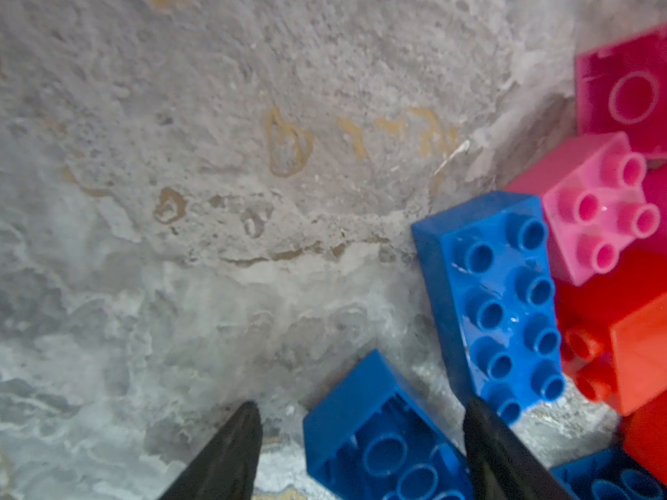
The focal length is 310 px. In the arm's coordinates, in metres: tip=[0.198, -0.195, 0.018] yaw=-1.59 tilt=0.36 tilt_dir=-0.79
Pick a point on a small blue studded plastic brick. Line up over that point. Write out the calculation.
Small blue studded plastic brick: at (381, 457)
Going straight down, the gripper lands at: (358, 420)
Offset right in the picture ≈ 0.004 m
Offset up in the picture ≈ -0.005 m
Picture right, in the arm's axes = (cos(yaw), sin(yaw)) = (cos(-1.59), sin(-1.59)) = (-0.019, -1.000)
Picture up, in the arm's axes = (-sin(yaw), cos(yaw)) = (1.000, -0.019)
Move = offset right * picture right + offset up * picture up = 0.004 * (-0.019, -1.000) + (-0.005) * (1.000, -0.019) = (-0.005, -0.004) m
Target = tip + move = (0.198, -0.195) + (-0.005, -0.004) = (0.193, -0.199) m
Length of the move = sqrt((-0.005)^2 + (-0.004)^2) = 0.006 m
Lined up before the move (within 0.02 m)? 0.006 < 0.02, so yes
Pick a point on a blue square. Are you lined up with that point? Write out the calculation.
Blue square: at (604, 480)
Going straight down, the gripper lands at: (358, 420)
Offset right in the picture ≈ 0.112 m
Offset up in the picture ≈ -0.055 m
Picture right, in the arm's axes = (cos(yaw), sin(yaw)) = (cos(-1.59), sin(-1.59)) = (-0.019, -1.000)
Picture up, in the arm's axes = (-sin(yaw), cos(yaw)) = (1.000, -0.019)
Move = offset right * picture right + offset up * picture up = 0.112 * (-0.019, -1.000) + (-0.055) * (1.000, -0.019) = (-0.057, -0.111) m
Target = tip + move = (0.198, -0.195) + (-0.057, -0.111) = (0.141, -0.306) m
Length of the move = sqrt((-0.057)^2 + (-0.111)^2) = 0.125 m
Lined up (within 0.02 m)? 0.125 >= 0.02, so no
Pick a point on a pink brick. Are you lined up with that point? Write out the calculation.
Pink brick: at (661, 86)
Going straight down, the gripper lands at: (358, 420)
Offset right in the picture ≈ 0.080 m
Offset up in the picture ≈ 0.091 m
Picture right, in the arm's axes = (cos(yaw), sin(yaw)) = (cos(-1.59), sin(-1.59)) = (-0.019, -1.000)
Picture up, in the arm's axes = (-sin(yaw), cos(yaw)) = (1.000, -0.019)
Move = offset right * picture right + offset up * picture up = 0.080 * (-0.019, -1.000) + 0.091 * (1.000, -0.019) = (0.089, -0.082) m
Target = tip + move = (0.198, -0.195) + (0.089, -0.082) = (0.287, -0.277) m
Length of the move = sqrt(0.089^2 + (-0.082)^2) = 0.121 m
Lined up (within 0.02 m)? 0.121 >= 0.02, so no
